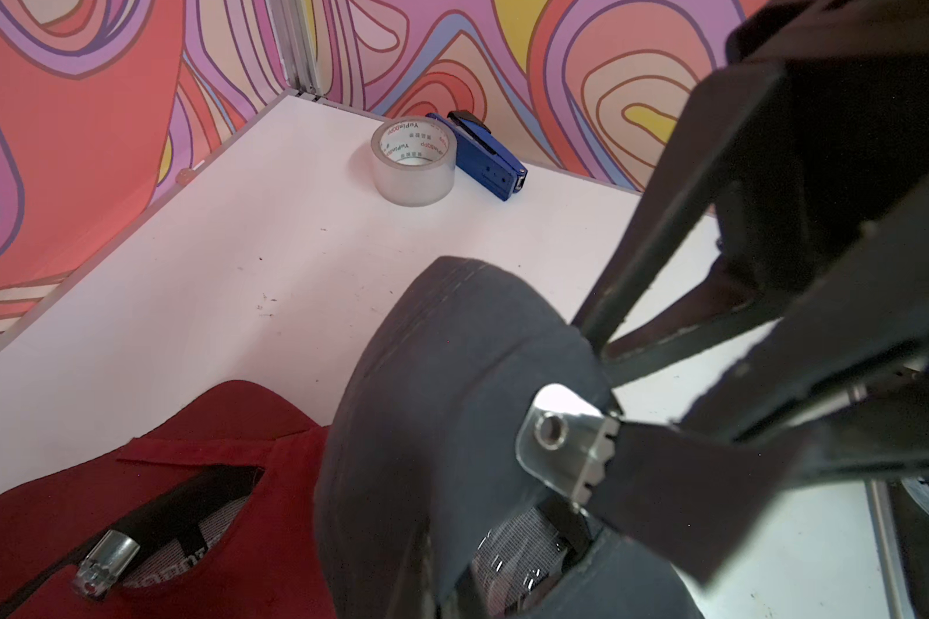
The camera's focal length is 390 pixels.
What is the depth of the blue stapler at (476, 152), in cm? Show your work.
Actual size ≈ 12.5 cm
Edge pixels: (445, 119), (516, 193)
Size in pixels = √((516 - 445)² + (193 - 119)²) = 103 px
Depth = focal length × actual size / size in pixels = 390 × 12.5 / 103 = 47.3 cm
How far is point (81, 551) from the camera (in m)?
0.206
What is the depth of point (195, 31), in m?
0.459
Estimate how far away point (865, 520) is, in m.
0.291
